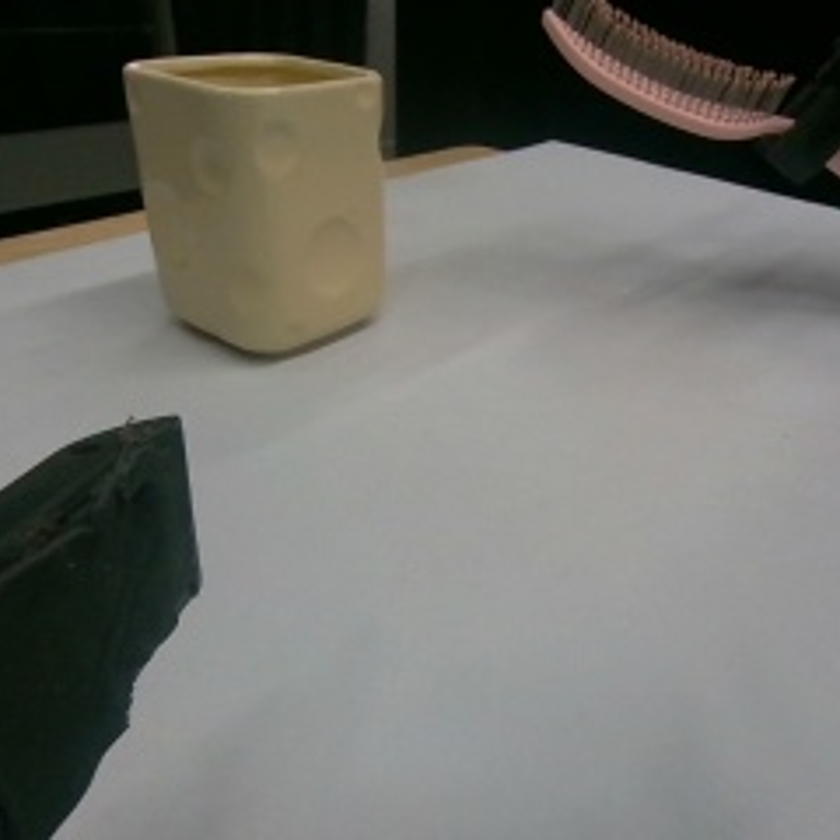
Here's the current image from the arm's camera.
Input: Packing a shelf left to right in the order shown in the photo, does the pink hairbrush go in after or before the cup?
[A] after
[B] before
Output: A
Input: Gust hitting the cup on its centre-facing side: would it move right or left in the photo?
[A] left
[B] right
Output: A
